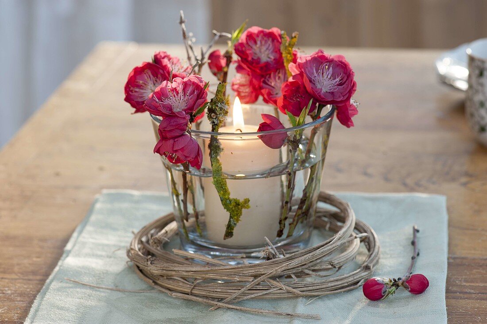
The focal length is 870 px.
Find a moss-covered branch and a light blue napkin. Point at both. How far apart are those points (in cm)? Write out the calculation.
Moss-covered branch: pixel (217, 167), depth ~ 60.2 cm
Light blue napkin: pixel (160, 307), depth ~ 60.2 cm
Offset across the image ~ 10.5 cm
Depth offset = 60.2 - 60.2 = 0.0 cm
Straight-line distance = sqrt(offset across the image**2 + depth offset**2) = sqrt(10.5**2 + 0.0**2) = 10.5 cm
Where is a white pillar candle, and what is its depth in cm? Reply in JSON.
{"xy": [244, 188], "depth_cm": 60.9}
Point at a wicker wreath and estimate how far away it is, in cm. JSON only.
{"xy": [263, 273], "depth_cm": 59.4}
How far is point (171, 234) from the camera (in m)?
0.689
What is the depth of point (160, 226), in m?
0.691
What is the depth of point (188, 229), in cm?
64.3
